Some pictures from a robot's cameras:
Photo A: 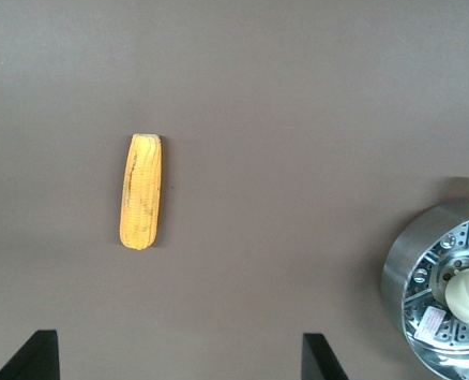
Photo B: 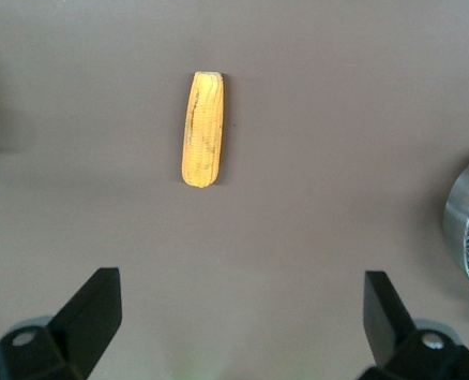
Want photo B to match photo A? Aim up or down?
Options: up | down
up
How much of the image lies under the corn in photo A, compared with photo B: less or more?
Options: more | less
less
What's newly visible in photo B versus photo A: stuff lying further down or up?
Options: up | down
down
